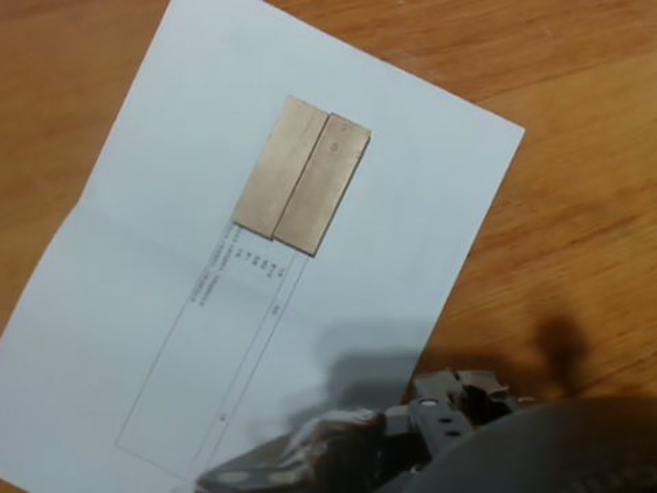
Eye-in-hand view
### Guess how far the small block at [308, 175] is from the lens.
33.9 centimeters

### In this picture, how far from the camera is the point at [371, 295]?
34.9 centimeters

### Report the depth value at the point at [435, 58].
35.2 centimeters

